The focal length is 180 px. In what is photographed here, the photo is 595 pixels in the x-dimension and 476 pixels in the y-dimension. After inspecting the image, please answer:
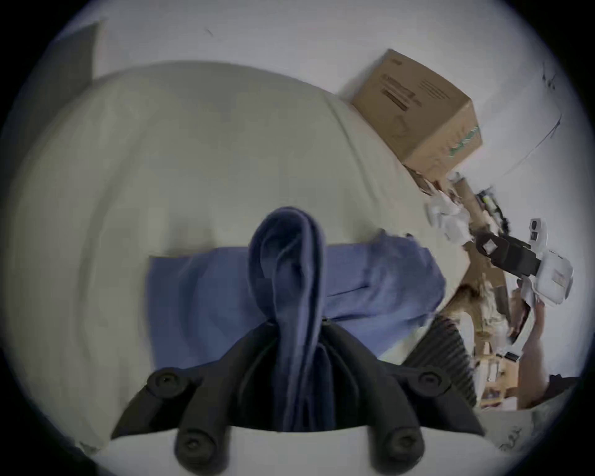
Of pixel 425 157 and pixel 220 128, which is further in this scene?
pixel 425 157

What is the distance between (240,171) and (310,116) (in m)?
0.39

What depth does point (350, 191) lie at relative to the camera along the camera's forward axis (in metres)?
0.35

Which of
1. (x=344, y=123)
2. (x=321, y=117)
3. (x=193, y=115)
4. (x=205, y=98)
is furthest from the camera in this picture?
(x=344, y=123)

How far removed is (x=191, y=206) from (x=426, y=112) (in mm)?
950

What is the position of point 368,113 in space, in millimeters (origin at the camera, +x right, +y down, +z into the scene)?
(405, -719, 794)

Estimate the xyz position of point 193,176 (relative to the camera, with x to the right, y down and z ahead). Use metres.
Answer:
(-0.139, -0.084, 0.200)

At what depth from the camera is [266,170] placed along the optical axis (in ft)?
0.86

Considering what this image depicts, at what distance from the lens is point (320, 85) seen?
2.483 ft

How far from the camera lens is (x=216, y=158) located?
0.754 feet

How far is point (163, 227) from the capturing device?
0.511 feet

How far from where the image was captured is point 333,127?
50.6 cm

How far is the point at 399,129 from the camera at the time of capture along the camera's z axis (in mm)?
658

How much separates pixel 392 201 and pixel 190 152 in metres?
0.48

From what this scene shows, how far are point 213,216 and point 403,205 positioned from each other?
0.52 meters

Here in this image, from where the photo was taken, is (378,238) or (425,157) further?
(425,157)

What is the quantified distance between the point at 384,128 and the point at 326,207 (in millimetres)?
791

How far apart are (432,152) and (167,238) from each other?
101.4 centimetres

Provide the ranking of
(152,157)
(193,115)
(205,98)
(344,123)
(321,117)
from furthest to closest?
(344,123) > (321,117) > (205,98) > (193,115) > (152,157)

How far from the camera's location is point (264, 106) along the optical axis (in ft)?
1.24

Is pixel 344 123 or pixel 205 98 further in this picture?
pixel 344 123

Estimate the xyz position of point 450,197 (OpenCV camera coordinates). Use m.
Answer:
(1.143, -0.313, 0.973)

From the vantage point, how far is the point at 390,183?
0.51 metres
